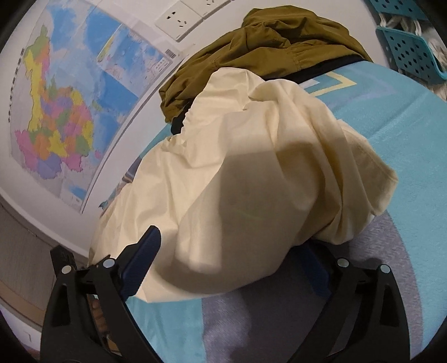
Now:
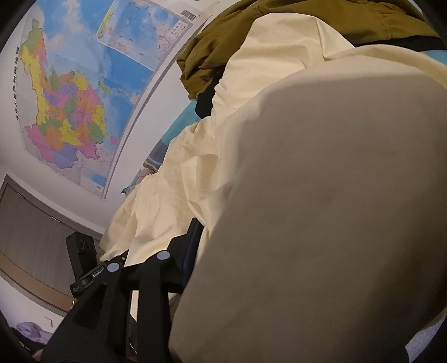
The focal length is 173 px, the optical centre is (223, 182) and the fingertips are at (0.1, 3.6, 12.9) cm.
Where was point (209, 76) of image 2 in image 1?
[181, 105]
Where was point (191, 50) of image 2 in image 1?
[170, 84]
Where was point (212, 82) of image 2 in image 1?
[184, 109]
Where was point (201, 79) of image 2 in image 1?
[176, 107]
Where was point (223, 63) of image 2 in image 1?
[192, 97]
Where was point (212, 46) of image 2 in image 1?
[186, 83]
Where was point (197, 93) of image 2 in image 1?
[172, 117]
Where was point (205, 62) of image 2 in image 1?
[180, 95]
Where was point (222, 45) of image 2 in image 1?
[193, 83]
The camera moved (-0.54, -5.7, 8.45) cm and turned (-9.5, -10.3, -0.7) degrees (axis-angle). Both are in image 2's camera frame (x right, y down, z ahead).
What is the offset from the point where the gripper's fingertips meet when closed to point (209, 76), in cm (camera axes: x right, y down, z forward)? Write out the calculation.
Match in image 1: (181, 105)
Lens distortion: too large to triangulate
Depth by eye ≈ 21.2 cm
Right of the camera ≈ -2.1 cm
Down from the camera ≈ -14.9 cm
From the fingertips = (right, down, depth) − fingertips = (-2.1, -14.9, 21.2) − (0.1, 3.6, 12.9) = (-2.2, -18.5, 8.3) cm
If I closed now, would that point be between the fingertips? no
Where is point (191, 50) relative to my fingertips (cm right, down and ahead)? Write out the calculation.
Match in image 1: (170, 84)
Lens distortion: too large to triangulate
Depth by eye ≈ 20.8 cm
Right of the camera ≈ -5.0 cm
Down from the camera ≈ -20.6 cm
From the fingertips = (right, down, depth) − fingertips = (-5.0, -20.6, 20.8) − (0.1, 3.6, 12.9) = (-5.1, -24.2, 7.9) cm
If I closed now, would that point be between the fingertips? no
